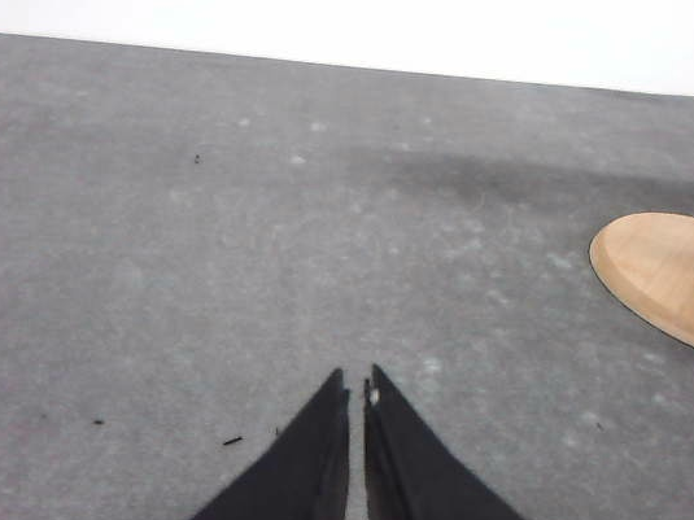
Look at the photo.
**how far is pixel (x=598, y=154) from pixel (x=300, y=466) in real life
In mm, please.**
approx. 541 mm

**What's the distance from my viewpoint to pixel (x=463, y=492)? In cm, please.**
approx. 8.0 cm

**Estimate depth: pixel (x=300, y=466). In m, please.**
approx. 0.087 m

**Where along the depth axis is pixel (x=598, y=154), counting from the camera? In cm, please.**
approx. 55.2 cm

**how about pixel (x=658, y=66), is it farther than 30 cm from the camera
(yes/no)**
yes

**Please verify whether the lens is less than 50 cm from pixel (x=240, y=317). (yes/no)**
yes

